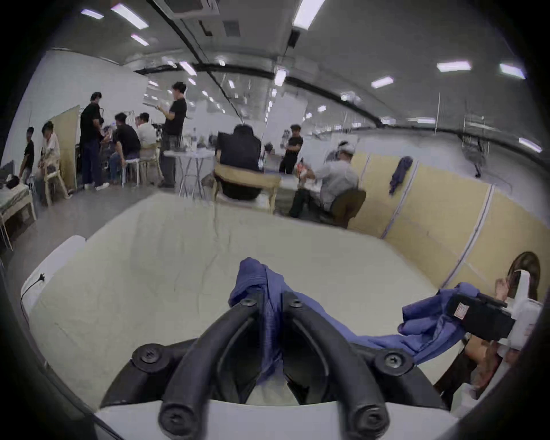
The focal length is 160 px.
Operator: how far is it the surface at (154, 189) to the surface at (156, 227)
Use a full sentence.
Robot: Measured point to point, the surface at (154, 189) and the surface at (156, 227) are 6.9 feet apart.
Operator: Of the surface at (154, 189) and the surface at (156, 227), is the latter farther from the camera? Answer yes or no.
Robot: no
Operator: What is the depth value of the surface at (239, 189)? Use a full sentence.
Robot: The surface at (239, 189) lies at roughly 4.0 feet from the camera.
